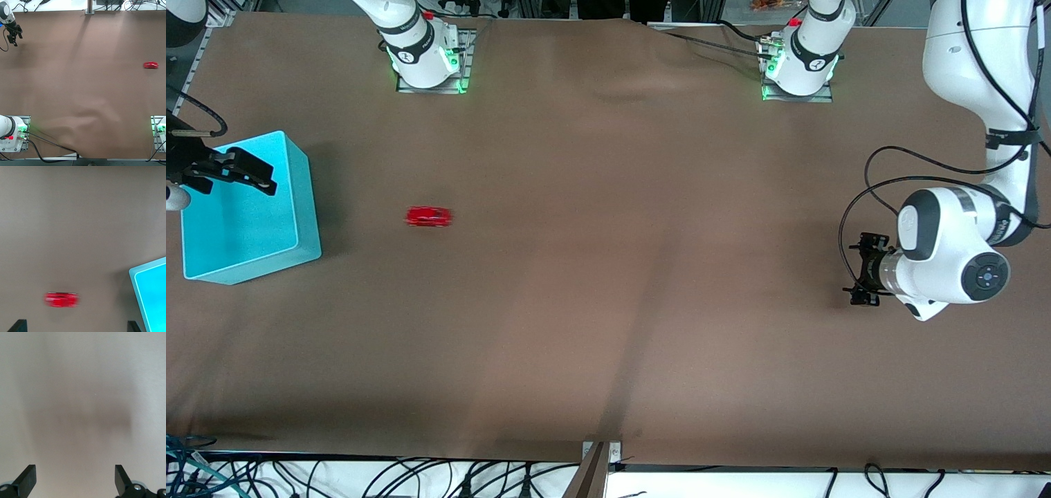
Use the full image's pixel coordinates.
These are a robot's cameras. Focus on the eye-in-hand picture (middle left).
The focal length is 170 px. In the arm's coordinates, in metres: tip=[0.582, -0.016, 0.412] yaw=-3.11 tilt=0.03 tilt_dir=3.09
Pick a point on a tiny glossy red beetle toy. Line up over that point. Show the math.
Tiny glossy red beetle toy: at (62, 299)
Where the gripper would land: (81, 265)
Offset right in the image ≈ -0.069 m
Offset up in the image ≈ -0.112 m
Image right, in the arm's axes = (cos(yaw), sin(yaw)) = (cos(-3.11), sin(-3.11)) = (-1.000, -0.032)
Image up, in the arm's axes = (-sin(yaw), cos(yaw)) = (0.032, -1.000)
Move = offset right × image right + offset up × image up = -0.069 × (-1.000, -0.032) + (-0.112) × (0.032, -1.000) = (0.065, 0.114) m
New position = tip + move = (0.582, -0.016) + (0.065, 0.114) = (0.647, 0.098) m
Length of the move = √(0.065² + 0.114²) = 0.131 m
Lined up already (within 0.02 m)? 0.131 ≥ 0.02, so no
